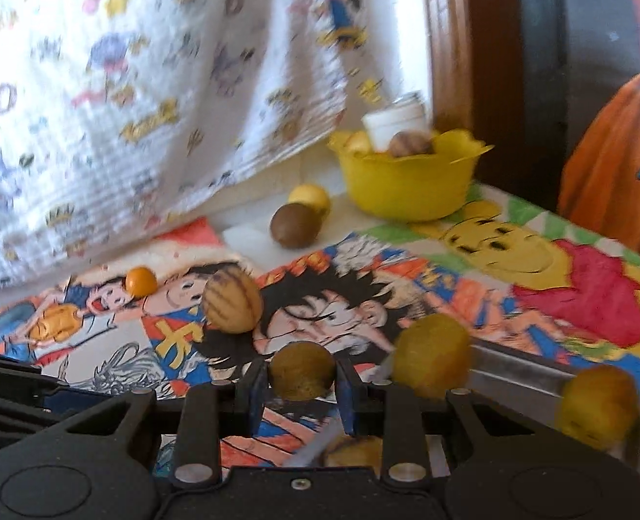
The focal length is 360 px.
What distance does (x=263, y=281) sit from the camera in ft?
1.21

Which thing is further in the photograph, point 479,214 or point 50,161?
point 479,214

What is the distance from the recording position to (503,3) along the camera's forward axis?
1.556 ft

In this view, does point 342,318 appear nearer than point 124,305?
Yes

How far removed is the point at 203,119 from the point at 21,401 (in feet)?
1.17

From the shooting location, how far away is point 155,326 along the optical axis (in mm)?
301

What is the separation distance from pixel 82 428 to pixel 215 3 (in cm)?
43.8

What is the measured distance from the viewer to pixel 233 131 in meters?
0.43

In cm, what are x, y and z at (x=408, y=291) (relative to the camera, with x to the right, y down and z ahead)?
(8.3, 2.9, 33.3)

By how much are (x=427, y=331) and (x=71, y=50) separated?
0.41 m

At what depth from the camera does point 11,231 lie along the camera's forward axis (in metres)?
0.29

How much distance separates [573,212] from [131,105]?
770 millimetres

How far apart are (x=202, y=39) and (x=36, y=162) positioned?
22.6cm

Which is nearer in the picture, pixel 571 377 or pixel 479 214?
pixel 571 377

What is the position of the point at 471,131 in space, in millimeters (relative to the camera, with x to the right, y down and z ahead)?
(244, -207, 523)

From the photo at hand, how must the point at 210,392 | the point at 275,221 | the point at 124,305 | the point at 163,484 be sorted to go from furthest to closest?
the point at 275,221, the point at 124,305, the point at 210,392, the point at 163,484

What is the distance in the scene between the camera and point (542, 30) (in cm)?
49.7

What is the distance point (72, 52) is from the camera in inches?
10.37

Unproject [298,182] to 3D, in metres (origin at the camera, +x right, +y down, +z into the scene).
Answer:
(-0.031, -0.117, 0.542)

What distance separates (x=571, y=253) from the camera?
14.61 inches

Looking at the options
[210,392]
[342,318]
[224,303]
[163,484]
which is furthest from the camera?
[342,318]

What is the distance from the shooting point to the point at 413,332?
0.723 ft

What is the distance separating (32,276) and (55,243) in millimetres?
54
